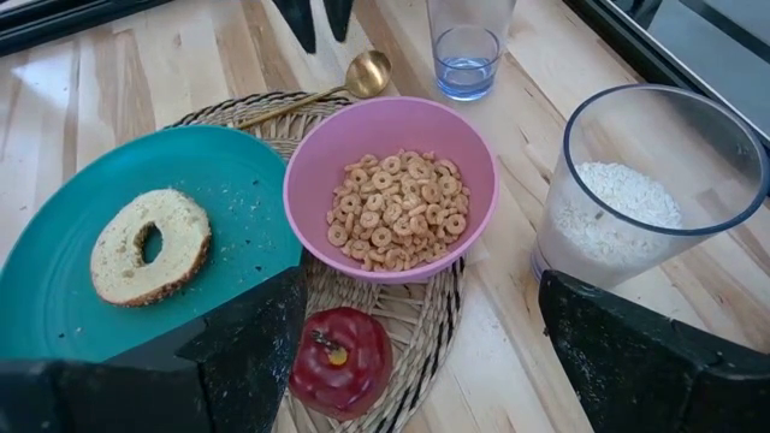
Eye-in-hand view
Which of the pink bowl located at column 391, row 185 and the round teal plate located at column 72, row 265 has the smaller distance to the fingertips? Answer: the pink bowl
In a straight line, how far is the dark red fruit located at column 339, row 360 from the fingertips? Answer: ~14.1cm
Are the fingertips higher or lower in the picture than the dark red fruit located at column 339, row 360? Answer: higher
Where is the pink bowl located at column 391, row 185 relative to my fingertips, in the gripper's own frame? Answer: 1.0cm left, 3.1cm down, 21.2cm forward
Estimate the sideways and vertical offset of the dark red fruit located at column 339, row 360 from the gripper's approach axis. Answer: 4.1cm left, 10.2cm down
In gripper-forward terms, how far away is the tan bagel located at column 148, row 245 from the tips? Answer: ~21.1cm
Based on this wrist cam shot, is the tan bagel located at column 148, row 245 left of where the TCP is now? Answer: yep
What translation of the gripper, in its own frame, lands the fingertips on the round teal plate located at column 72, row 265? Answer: 29.5cm left, 10.3cm down, 21.0cm forward
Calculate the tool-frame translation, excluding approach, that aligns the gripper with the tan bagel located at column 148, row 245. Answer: 22.3cm left, 8.5cm down
